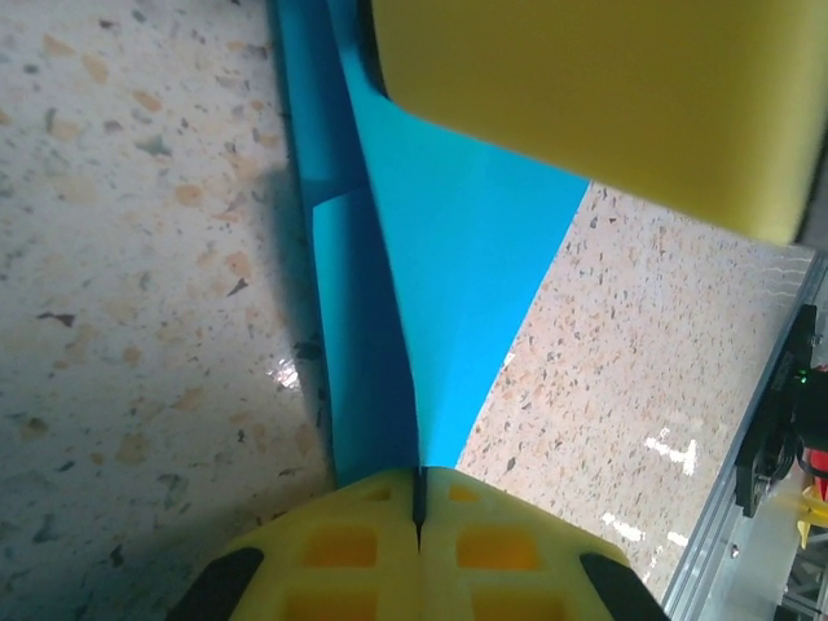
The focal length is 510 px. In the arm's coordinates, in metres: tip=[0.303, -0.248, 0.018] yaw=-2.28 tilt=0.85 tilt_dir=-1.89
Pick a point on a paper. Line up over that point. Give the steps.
Paper: at (453, 259)
Spot straight below the gripper: (388, 477)
Gap right in the picture ≈ 0.008 m
Gap up in the picture ≈ 0.043 m
Picture right, in the arm's axes = (cos(yaw), sin(yaw)) = (cos(-2.28), sin(-2.28)) = (-0.651, -0.759)
Picture up, in the arm's axes = (-sin(yaw), cos(yaw)) = (0.759, -0.651)
Move = gap right * picture right + gap up * picture up = 0.008 * (-0.651, -0.759) + 0.043 * (0.759, -0.651) = (0.027, -0.034) m
Goal = tip + move = (0.303, -0.248) + (0.027, -0.034) = (0.330, -0.282) m
Distance to move = sqrt(0.027^2 + (-0.034)^2) = 0.043 m
Lined up before moving (within 0.02 m)? 0.043 >= 0.02, so no
